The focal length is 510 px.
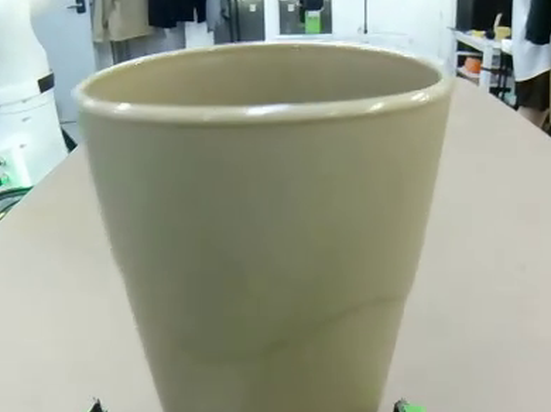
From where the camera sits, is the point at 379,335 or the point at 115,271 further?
the point at 115,271

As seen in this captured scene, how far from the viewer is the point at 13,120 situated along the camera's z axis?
751 millimetres

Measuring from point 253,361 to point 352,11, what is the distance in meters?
3.927

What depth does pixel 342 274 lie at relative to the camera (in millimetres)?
88

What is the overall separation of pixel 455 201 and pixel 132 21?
3.706 metres

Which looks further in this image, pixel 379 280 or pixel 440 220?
pixel 440 220

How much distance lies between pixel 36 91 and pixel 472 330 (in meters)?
0.735

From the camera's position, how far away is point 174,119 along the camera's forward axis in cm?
7.3

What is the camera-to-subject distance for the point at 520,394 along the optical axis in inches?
8.78

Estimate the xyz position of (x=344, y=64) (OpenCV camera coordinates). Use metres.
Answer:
(0.019, -0.039, 0.136)

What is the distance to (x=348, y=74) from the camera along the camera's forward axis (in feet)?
0.446

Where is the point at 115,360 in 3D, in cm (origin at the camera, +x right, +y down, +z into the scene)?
(-8.5, 8.1, 25.3)

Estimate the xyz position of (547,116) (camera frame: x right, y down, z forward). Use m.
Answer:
(1.138, -0.402, 1.933)

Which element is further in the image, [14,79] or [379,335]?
[14,79]

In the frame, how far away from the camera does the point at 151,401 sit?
22.7 centimetres

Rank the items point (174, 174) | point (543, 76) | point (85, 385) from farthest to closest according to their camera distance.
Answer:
point (543, 76) > point (85, 385) > point (174, 174)

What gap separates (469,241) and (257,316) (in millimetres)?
305

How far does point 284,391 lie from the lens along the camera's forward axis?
102 millimetres

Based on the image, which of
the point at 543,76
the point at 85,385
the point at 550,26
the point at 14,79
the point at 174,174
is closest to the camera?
the point at 174,174

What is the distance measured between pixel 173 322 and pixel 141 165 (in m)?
0.035

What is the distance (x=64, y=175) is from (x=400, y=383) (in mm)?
405

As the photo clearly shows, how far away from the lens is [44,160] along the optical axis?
799 mm

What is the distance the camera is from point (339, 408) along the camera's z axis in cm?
11.1
